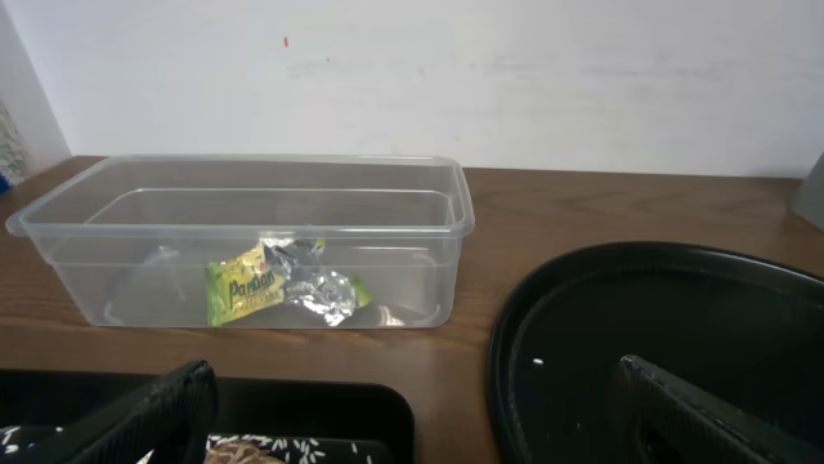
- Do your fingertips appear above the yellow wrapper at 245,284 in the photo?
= No
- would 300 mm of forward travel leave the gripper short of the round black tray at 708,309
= No
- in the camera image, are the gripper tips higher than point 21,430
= Yes
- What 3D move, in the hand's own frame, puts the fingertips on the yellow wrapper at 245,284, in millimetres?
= left by 123, down by 94, forward by 185
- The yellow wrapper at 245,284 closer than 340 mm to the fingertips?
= Yes
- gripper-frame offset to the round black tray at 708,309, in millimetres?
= right by 252, down by 143, forward by 219
